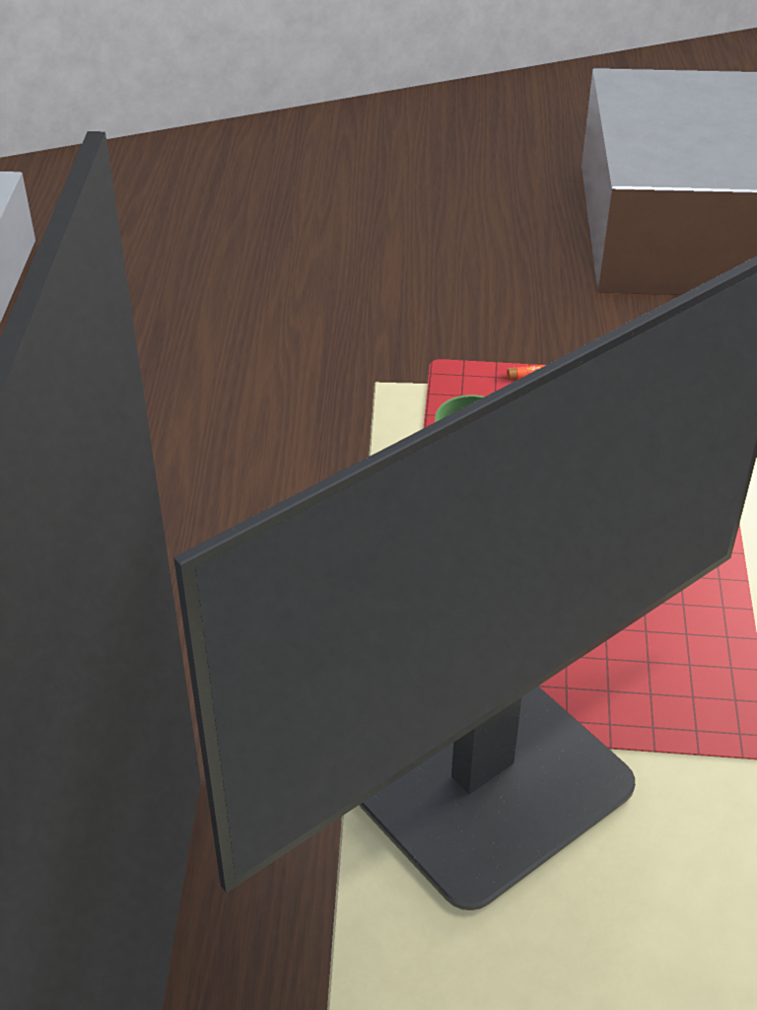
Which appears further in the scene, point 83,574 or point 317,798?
point 83,574

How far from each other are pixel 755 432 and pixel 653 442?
153 mm

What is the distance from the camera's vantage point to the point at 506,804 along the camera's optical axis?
47.86 inches

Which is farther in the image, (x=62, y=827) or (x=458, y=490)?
(x=62, y=827)

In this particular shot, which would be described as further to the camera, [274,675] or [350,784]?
[350,784]

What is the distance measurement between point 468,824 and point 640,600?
0.25 meters

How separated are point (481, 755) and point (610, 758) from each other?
13.8 cm

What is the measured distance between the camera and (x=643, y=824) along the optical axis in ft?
3.99

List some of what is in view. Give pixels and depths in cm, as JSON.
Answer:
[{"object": "monitor", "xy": [469, 604], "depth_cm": 101.5}]

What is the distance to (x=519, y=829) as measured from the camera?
3.924 ft

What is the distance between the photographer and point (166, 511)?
2788 mm

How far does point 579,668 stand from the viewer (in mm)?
1345

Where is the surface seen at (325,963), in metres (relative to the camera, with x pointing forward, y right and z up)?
(2.057, -0.080, -0.698)

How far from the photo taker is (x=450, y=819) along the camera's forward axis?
1.20 metres

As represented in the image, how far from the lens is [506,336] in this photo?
10.617 feet

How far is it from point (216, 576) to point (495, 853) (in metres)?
0.50

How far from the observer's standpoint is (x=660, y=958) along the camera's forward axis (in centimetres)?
112.0

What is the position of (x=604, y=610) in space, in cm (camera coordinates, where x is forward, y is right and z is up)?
(116.8, 19.6, -9.1)
